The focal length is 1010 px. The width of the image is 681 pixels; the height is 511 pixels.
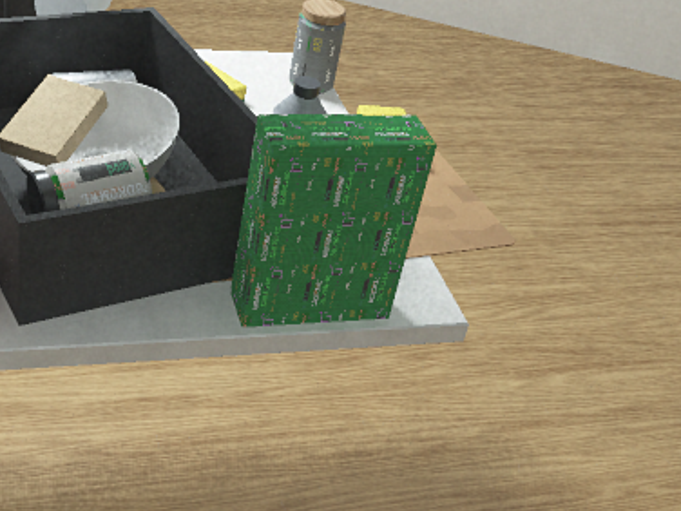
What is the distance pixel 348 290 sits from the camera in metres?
1.02

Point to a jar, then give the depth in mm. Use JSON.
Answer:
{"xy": [87, 182], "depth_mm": 952}

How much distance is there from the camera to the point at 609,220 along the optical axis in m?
2.65

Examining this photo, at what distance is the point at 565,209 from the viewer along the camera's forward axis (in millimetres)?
2658

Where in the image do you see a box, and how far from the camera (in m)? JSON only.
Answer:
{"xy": [53, 122], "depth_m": 1.060}

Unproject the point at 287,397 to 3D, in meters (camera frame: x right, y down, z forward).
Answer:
(-0.103, 0.269, 1.916)

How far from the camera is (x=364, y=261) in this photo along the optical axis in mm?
1001

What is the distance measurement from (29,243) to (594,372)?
4.966 ft

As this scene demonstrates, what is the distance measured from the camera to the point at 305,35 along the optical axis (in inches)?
54.40

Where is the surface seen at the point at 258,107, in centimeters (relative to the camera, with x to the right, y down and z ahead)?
(-11.4, -20.2, 137.2)

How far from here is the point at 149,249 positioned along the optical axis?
977 millimetres

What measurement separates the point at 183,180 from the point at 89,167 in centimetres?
23.4

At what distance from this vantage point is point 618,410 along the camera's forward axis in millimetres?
2065

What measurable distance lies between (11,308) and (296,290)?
27.4 cm

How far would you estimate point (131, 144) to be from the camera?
45.89 inches

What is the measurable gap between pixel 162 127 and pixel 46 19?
0.21m
